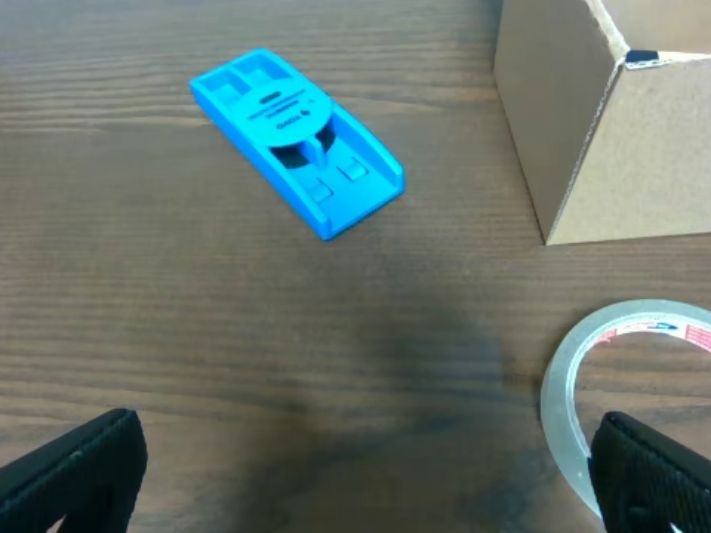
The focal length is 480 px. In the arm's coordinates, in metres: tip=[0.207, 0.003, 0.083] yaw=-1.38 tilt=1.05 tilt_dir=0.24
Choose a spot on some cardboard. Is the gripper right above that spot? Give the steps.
Cardboard: pixel (674, 145)
Spot straight below the gripper: (378, 505)
Offset right in the image ≈ 0.112 m
Offset up in the image ≈ 0.111 m
Image right, in the arm's axes = (cos(yaw), sin(yaw)) = (cos(-1.38), sin(-1.38)) = (0.190, -0.982)
Image up, in the arm's axes = (-sin(yaw), cos(yaw)) = (0.982, 0.190)
Move = offset right × image right + offset up × image up = 0.112 × (0.190, -0.982) + 0.111 × (0.982, 0.190) = (0.130, -0.089) m
Target = tip + move = (0.207, 0.003) + (0.130, -0.089) = (0.337, -0.086) m
Distance to move = √(0.130² + (-0.089)²) = 0.158 m
Lined up (within 0.02 m)? 0.158 ≥ 0.02, so no
